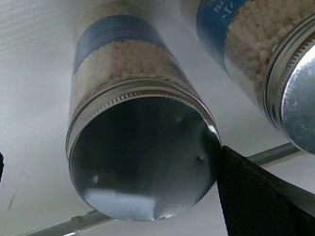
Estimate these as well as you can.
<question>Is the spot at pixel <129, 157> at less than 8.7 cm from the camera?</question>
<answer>No.</answer>
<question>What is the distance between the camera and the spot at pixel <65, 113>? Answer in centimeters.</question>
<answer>28.4 cm.</answer>
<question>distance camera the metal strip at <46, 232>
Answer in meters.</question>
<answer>0.337 m.</answer>
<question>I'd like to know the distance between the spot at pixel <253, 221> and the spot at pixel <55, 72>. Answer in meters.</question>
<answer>0.199 m.</answer>
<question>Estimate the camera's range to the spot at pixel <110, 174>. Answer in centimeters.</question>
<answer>13.2 cm.</answer>
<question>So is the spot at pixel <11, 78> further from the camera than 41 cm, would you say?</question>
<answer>No.</answer>
